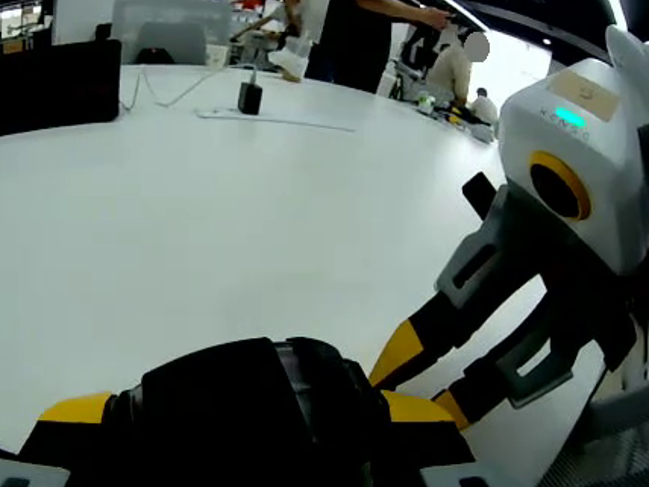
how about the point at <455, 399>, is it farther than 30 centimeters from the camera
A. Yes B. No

B

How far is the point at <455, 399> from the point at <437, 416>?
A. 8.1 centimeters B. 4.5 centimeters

B

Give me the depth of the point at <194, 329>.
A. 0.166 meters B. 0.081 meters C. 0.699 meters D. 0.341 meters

A

